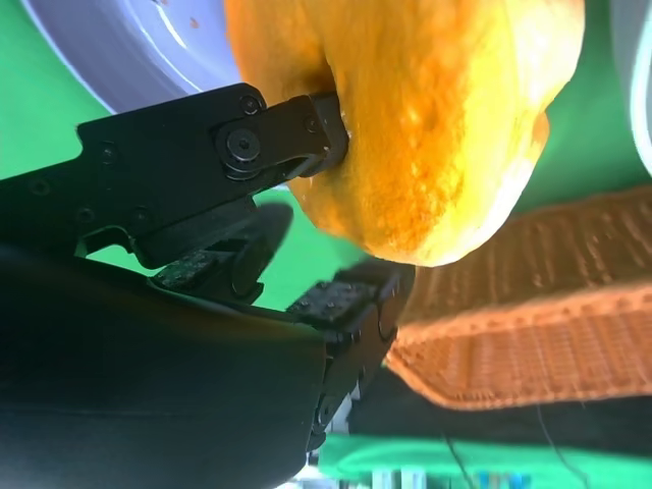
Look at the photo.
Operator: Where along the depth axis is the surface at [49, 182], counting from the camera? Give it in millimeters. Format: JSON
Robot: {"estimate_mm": 62}
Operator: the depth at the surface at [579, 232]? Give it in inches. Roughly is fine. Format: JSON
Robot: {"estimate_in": 9}
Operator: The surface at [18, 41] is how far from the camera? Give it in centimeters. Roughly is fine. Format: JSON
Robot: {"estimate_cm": 19}
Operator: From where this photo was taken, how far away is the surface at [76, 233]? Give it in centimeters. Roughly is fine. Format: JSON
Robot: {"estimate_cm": 6}
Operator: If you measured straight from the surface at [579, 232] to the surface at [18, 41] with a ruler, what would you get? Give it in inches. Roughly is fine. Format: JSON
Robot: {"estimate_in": 12}
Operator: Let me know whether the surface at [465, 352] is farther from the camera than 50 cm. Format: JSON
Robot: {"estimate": false}
